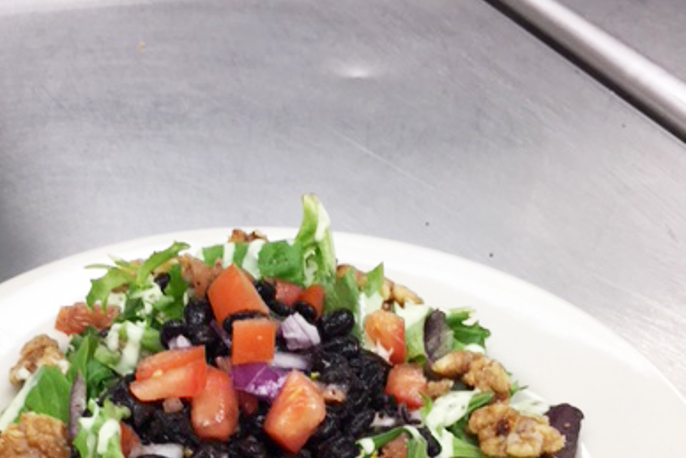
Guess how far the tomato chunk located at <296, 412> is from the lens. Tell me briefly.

Maybe 50.7cm.

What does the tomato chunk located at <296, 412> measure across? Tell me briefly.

The tomato chunk located at <296, 412>: about 1.6cm.

